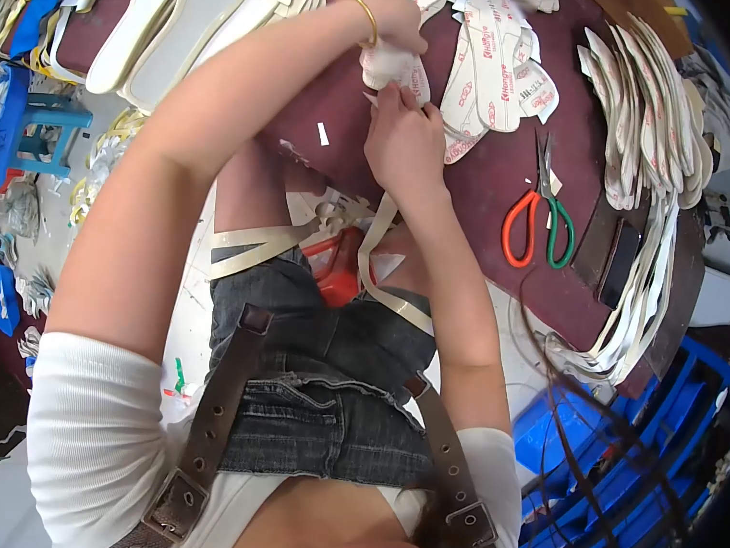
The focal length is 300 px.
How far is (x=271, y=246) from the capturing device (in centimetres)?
42.9

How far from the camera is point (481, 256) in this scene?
36.9cm

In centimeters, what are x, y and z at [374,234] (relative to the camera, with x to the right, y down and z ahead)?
(1.5, -5.7, 43.0)

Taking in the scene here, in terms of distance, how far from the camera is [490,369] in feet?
0.928

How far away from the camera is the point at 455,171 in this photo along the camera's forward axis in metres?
0.341

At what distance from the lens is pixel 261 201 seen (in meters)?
0.419

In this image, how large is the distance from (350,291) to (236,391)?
0.378 m

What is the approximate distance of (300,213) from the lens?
97.8cm

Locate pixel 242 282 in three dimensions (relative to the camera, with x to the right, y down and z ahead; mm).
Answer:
(-180, 12, 411)

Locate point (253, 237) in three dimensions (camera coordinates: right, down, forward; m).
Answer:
(-0.169, -0.056, 0.425)

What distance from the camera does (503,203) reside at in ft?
1.159

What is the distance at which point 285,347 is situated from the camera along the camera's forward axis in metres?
0.350

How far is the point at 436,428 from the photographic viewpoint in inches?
9.24
